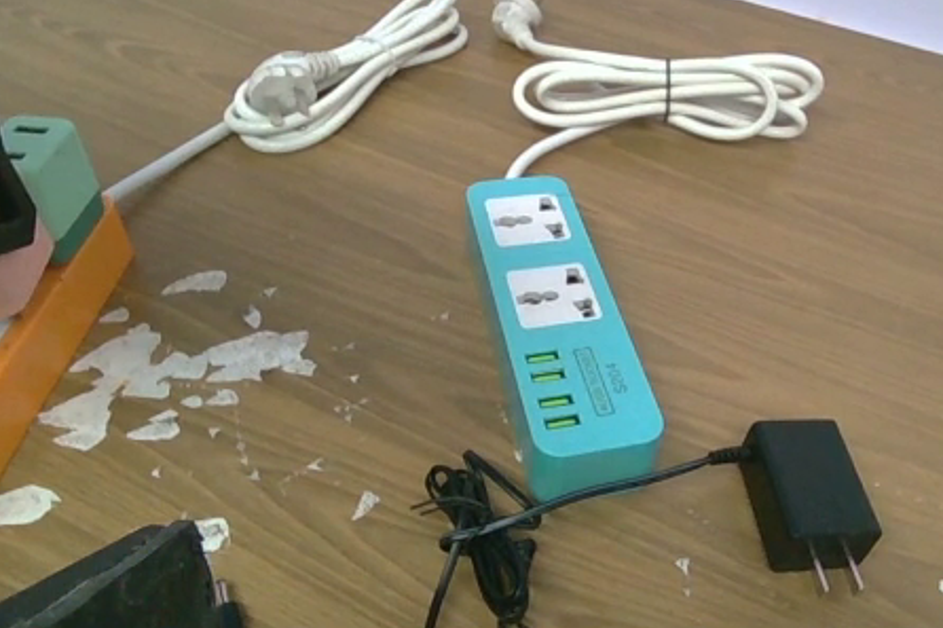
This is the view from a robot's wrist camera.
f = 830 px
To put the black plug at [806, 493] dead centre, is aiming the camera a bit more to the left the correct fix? no
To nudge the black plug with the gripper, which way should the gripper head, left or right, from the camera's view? right
